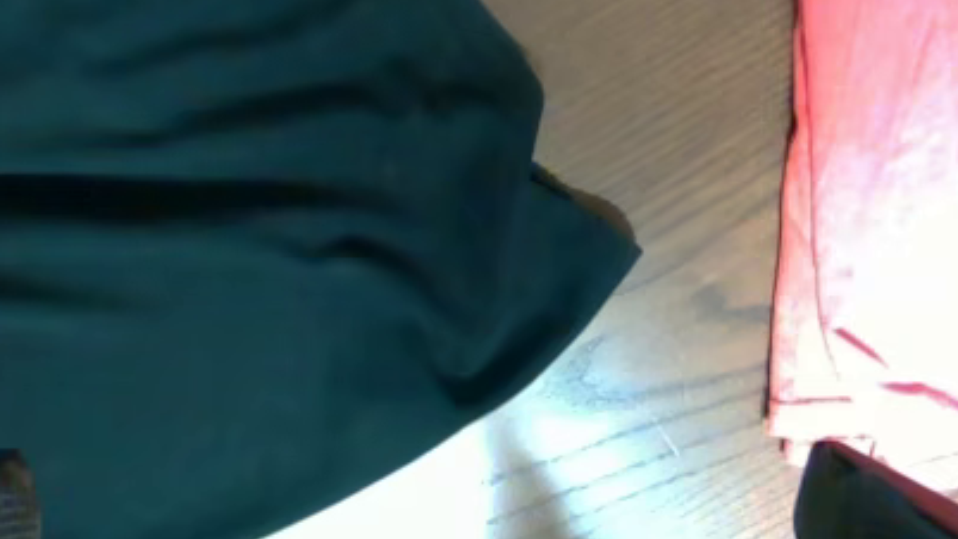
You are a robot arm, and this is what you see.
the black fabric at pixel (x=108, y=213) horizontal offset from tool tip: Left by 0.130 m.
the black fabric at pixel (x=108, y=213) depth along approach from the gripper tips: 0.227 m.
